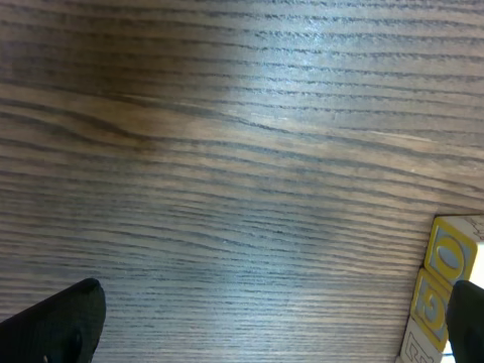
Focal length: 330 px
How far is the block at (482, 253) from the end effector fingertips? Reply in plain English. Estimated at 9.7 cm.
